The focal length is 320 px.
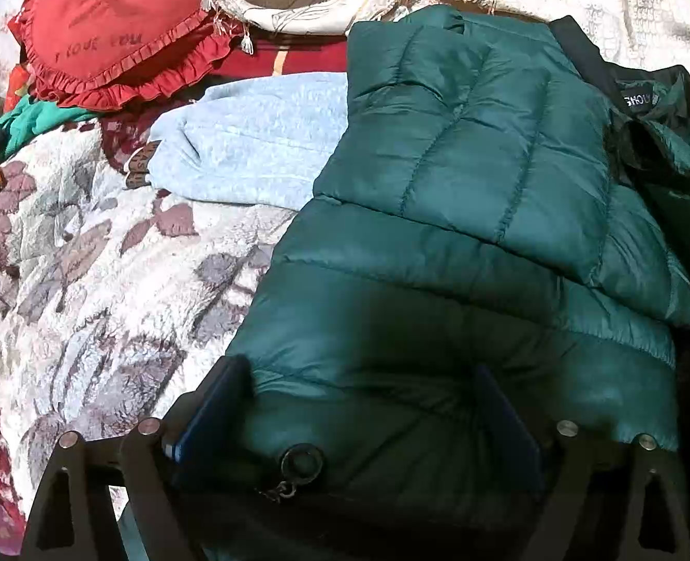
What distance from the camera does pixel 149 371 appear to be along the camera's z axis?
12.3 cm

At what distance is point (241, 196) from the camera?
0.20 m

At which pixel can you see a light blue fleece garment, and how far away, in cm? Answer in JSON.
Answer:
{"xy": [259, 145], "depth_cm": 22.6}

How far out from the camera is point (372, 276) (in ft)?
0.39

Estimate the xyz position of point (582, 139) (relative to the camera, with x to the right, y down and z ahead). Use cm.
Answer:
(12.9, -7.8, 12.6)

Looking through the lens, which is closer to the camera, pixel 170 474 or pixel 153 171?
pixel 170 474

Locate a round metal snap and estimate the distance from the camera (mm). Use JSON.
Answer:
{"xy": [303, 461], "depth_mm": 81}

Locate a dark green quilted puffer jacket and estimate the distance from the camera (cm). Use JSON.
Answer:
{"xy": [466, 191], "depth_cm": 13.2}

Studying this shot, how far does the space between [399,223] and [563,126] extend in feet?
0.38

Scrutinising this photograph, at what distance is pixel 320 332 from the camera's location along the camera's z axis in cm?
10.6

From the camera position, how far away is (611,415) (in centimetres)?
7.7

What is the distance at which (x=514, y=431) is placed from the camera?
70 millimetres

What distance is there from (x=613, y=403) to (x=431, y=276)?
89 millimetres

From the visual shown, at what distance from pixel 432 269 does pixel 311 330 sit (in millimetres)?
52

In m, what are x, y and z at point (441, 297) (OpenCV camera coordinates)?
(0.036, 0.006, 0.116)

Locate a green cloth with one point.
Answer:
(15, 124)

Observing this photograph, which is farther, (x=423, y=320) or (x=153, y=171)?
(x=153, y=171)

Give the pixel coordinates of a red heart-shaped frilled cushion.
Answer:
[114,31]

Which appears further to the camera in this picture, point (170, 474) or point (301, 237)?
point (301, 237)

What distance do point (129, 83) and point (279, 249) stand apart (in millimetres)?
362

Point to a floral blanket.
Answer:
(77, 279)

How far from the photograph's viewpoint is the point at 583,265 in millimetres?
114

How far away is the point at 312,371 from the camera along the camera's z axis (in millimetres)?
98
